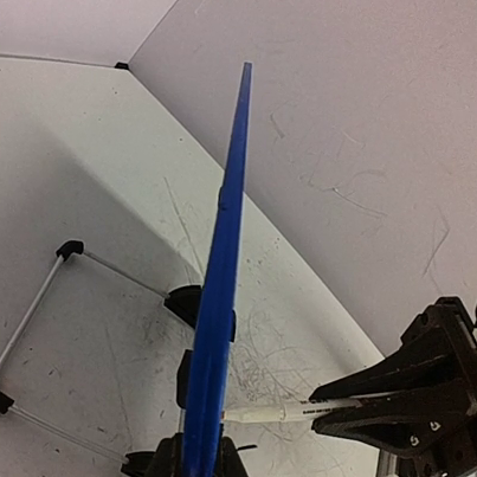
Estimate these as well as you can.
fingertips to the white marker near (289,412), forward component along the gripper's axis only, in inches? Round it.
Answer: 3
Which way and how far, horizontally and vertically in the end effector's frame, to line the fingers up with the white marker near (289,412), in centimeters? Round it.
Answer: right 4, down 7
